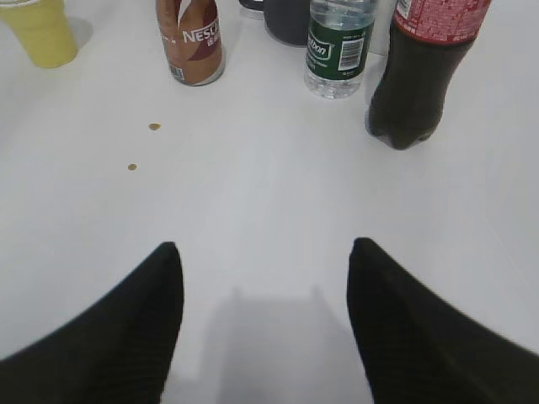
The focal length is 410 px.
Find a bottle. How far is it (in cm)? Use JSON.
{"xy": [341, 24], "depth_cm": 33.5}
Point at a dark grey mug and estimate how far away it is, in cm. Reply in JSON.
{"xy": [287, 17], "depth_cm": 42.4}
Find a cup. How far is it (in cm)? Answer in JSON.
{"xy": [38, 21], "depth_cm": 38.8}
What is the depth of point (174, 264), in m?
0.110
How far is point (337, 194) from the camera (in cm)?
33.1
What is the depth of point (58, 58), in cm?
42.9
